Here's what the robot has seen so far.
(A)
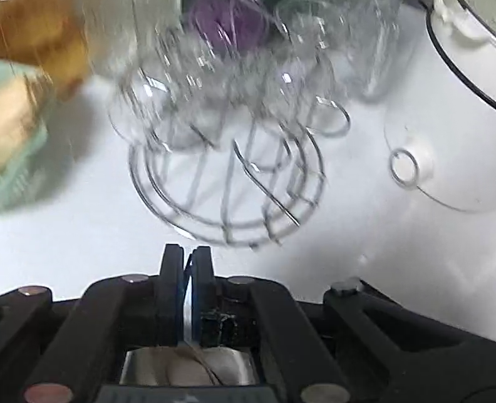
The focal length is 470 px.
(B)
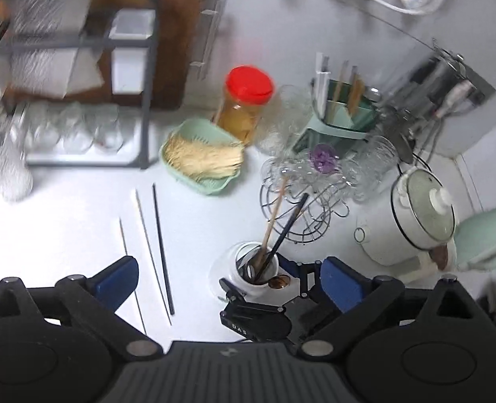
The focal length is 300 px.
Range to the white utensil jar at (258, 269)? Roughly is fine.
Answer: ~0.44 m
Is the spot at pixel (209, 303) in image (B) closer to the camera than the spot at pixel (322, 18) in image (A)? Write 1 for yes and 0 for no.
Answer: 0
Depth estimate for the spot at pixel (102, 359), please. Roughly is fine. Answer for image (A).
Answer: ~0.07 m
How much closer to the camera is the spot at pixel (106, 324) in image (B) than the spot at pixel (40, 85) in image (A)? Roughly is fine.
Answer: 0.27 m
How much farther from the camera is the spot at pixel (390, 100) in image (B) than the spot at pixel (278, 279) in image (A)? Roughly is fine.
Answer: 0.26 m
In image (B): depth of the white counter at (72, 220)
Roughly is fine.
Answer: ~0.48 m
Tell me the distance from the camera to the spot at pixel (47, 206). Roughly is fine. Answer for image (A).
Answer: ~0.38 m
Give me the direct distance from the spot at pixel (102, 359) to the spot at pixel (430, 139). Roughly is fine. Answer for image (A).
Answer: ~0.40 m
